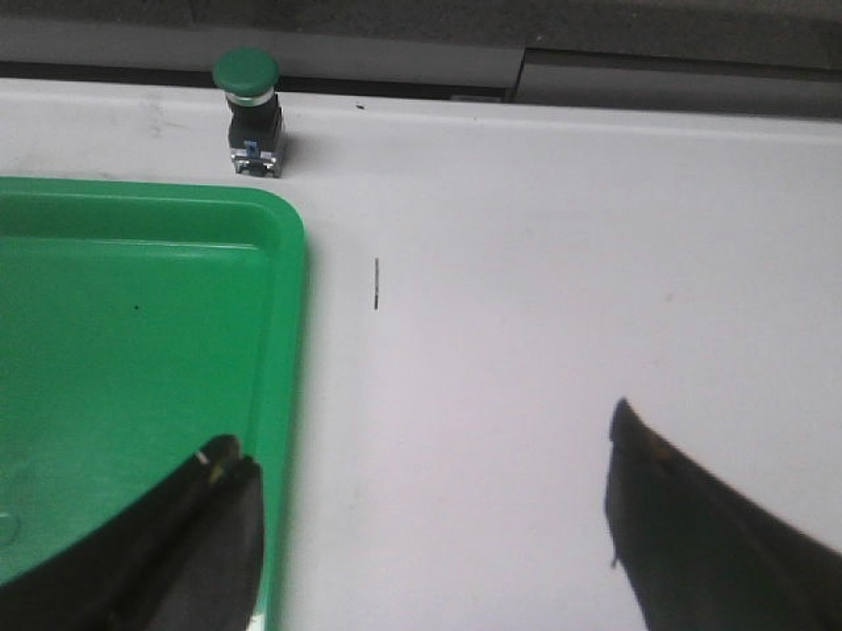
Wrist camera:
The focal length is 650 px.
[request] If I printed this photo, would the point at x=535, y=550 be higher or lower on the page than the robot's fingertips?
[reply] The point at x=535, y=550 is lower in the photo.
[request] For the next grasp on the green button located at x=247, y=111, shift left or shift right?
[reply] Looks like left.
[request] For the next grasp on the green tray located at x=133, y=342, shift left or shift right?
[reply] Looks like left.
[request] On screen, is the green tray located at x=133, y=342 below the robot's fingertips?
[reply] No.
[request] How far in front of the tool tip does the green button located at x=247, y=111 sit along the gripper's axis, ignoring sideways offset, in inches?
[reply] 12 inches from the fingertips.
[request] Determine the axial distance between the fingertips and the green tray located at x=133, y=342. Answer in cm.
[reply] 23 centimetres more.
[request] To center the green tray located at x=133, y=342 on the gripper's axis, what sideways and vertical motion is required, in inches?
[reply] Go 6 inches to the left and 3 inches down.
